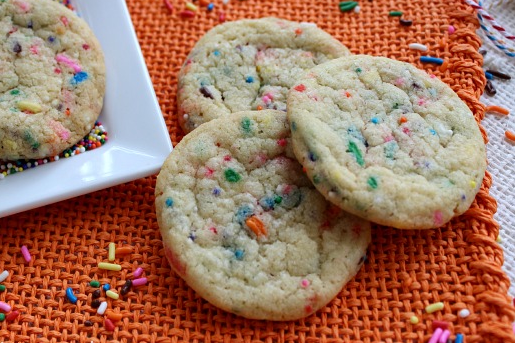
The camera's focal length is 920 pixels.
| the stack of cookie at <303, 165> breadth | 10 centimetres |
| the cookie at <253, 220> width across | 7 centimetres |
